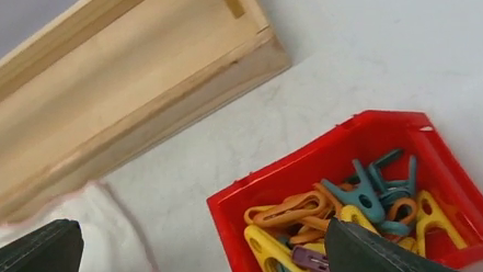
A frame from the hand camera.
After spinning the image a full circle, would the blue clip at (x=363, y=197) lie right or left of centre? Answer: right
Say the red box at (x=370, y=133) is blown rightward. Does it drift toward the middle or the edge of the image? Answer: the edge
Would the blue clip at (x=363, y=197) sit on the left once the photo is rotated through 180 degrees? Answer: yes
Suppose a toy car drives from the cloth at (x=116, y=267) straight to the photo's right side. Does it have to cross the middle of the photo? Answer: yes
